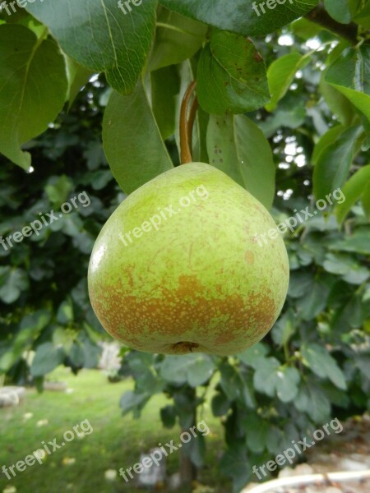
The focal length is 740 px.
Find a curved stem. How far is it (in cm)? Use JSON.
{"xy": [187, 124], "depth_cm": 31.1}
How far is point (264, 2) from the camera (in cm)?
24.1
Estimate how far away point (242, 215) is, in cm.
27.1
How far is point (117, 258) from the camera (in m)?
0.265
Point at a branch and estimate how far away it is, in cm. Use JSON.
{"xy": [333, 24], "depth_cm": 31.7}
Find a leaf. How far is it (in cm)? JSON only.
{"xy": [133, 140], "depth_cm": 32.3}
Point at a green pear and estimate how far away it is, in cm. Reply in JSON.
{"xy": [188, 266], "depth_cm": 25.5}
